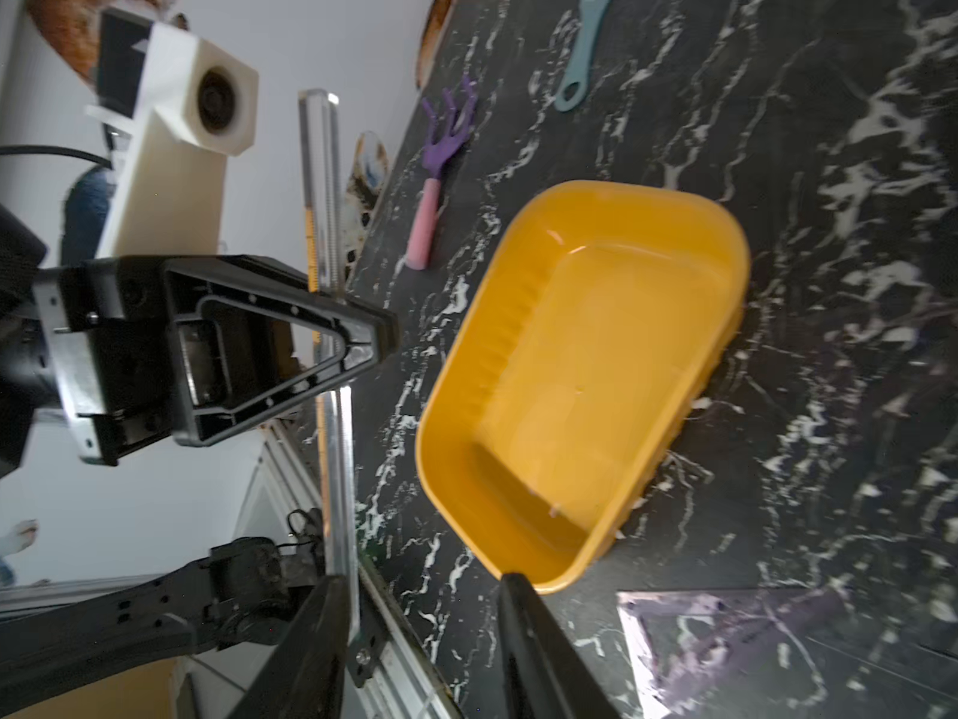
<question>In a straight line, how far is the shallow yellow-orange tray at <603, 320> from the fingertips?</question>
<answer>278 millimetres</answer>
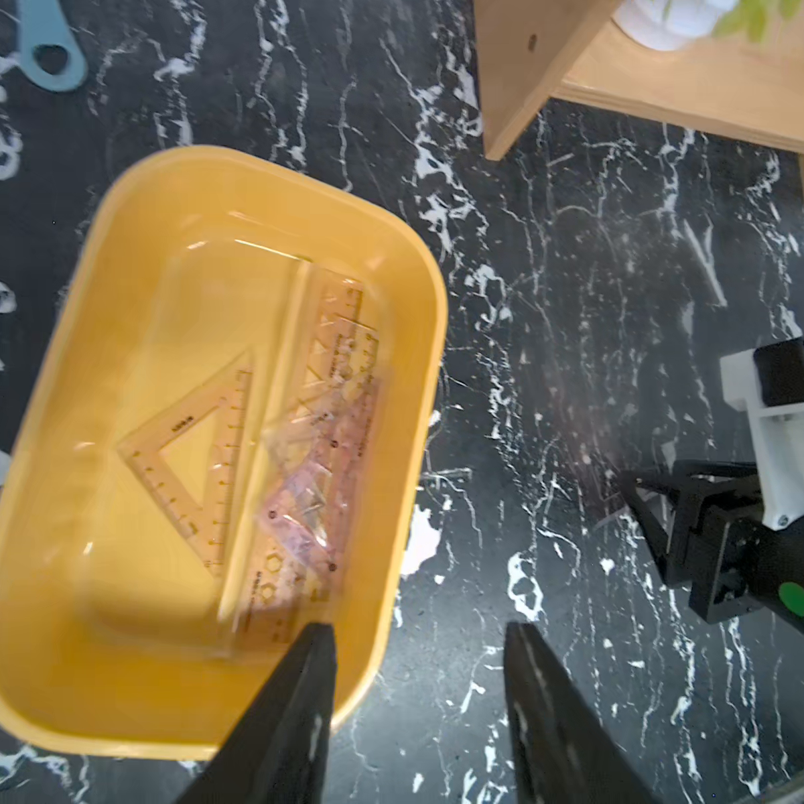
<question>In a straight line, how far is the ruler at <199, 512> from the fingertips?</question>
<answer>192 millimetres</answer>
